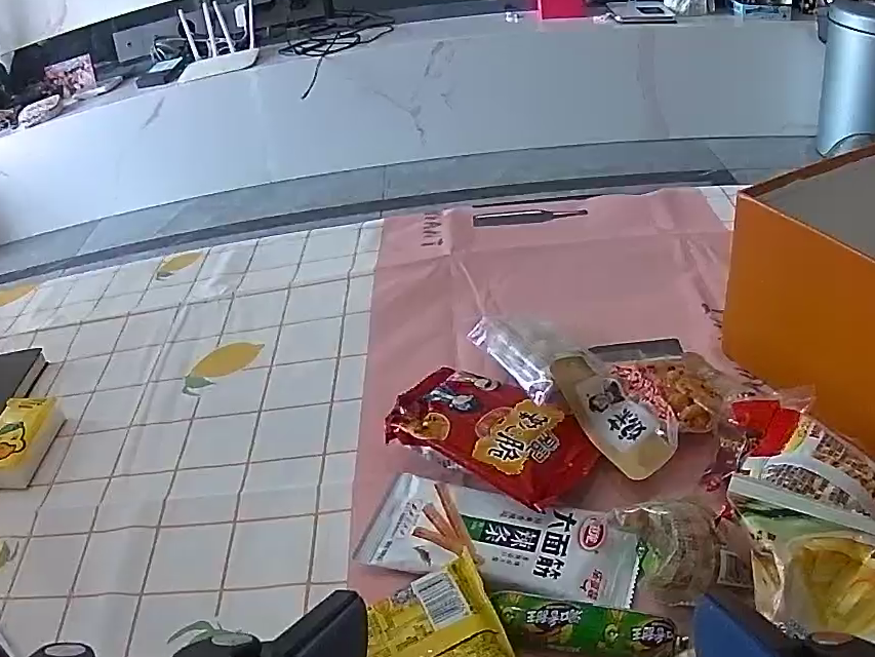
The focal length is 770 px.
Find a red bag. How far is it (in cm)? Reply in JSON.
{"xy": [486, 435], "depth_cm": 39.3}
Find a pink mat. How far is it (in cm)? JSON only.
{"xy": [425, 271], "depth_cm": 56.3}
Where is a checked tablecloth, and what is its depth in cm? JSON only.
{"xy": [199, 456], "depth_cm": 43.5}
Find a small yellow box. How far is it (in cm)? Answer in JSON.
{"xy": [9, 440], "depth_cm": 42.8}
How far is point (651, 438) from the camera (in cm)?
39.4
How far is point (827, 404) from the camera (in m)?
0.41
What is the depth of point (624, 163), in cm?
165.4
